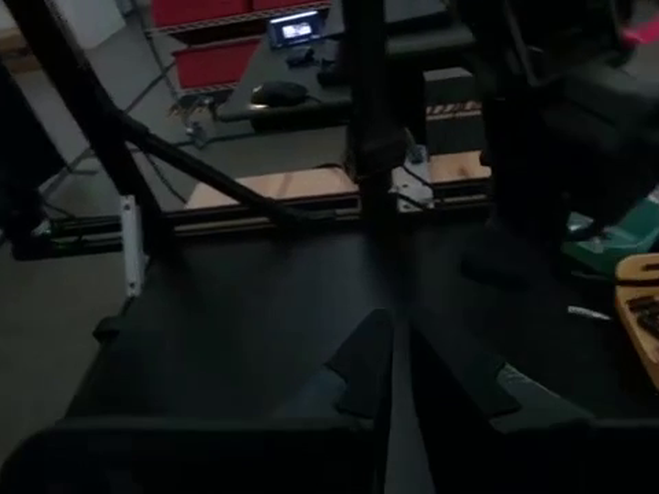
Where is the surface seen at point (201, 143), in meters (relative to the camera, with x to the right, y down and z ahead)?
(-0.795, -0.646, 2.818)

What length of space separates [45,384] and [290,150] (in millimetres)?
1648

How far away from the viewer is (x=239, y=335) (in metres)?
0.572

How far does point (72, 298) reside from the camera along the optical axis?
6.631 ft

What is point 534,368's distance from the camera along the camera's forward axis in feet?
1.503

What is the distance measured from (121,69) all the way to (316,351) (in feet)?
14.346

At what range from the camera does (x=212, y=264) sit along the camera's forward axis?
0.689 m

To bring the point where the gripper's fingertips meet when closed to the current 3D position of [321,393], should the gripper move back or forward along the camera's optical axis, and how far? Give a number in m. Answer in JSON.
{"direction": "back", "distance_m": 0.043}

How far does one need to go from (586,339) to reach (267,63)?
0.967 meters

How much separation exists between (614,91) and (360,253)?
43.4 centimetres

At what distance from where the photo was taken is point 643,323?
0.457 metres

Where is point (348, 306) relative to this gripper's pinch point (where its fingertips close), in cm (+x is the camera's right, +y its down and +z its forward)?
(0.8, 5.8, 46.4)

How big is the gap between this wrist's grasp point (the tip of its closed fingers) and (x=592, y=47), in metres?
0.256

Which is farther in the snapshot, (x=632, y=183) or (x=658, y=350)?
(x=658, y=350)

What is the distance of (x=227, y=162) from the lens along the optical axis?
2.646m

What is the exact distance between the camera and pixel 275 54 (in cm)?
116.8

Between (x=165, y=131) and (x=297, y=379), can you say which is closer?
(x=297, y=379)

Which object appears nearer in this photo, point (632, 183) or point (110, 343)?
point (632, 183)

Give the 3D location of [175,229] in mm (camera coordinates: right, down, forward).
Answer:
(-257, -29, 759)

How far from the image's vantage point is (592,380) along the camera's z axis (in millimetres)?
435

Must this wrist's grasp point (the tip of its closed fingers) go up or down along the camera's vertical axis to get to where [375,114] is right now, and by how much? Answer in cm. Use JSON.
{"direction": "up", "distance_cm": 18.6}

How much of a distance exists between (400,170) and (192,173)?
0.327m

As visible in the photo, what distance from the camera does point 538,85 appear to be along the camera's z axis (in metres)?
0.254

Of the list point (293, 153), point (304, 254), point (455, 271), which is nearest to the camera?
point (455, 271)

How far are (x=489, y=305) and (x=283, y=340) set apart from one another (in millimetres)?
255

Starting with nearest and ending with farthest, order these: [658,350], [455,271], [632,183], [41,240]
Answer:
[632,183], [658,350], [455,271], [41,240]

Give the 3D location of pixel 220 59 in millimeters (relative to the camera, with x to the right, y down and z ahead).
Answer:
(-617, -1064, 2557)
